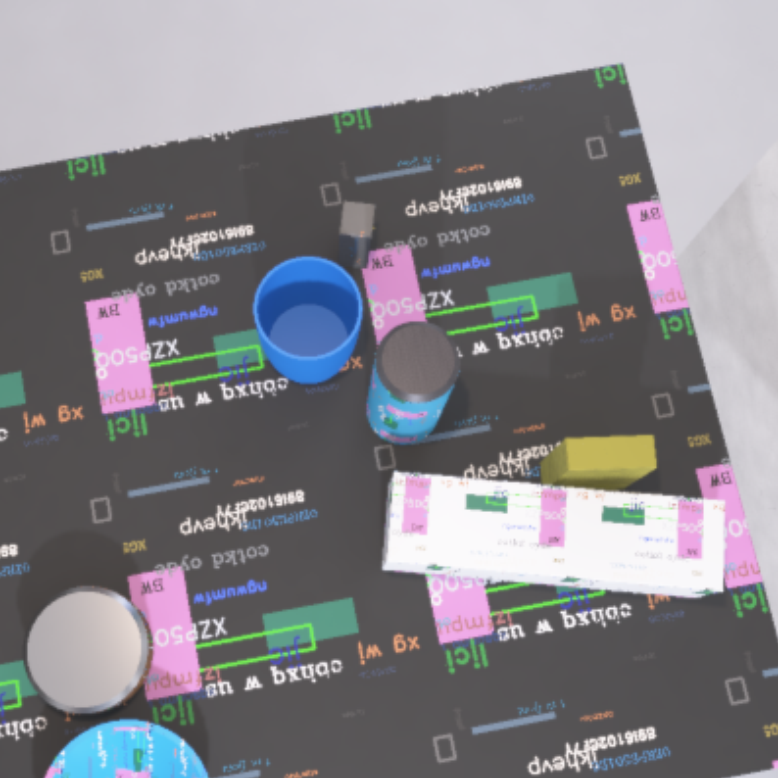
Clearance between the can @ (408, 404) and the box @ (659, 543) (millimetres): 31
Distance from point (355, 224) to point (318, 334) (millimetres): 89
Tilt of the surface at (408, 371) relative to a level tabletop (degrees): 0
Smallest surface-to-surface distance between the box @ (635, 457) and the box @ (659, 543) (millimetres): 6
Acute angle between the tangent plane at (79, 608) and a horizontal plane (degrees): 0
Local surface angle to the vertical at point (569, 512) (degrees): 90
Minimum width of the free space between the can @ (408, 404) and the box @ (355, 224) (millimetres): 86
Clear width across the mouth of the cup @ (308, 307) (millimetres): 69
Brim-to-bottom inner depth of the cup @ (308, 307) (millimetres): 78
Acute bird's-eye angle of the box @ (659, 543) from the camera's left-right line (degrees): 4
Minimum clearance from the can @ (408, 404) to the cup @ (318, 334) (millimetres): 23
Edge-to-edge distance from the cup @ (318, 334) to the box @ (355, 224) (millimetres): 29
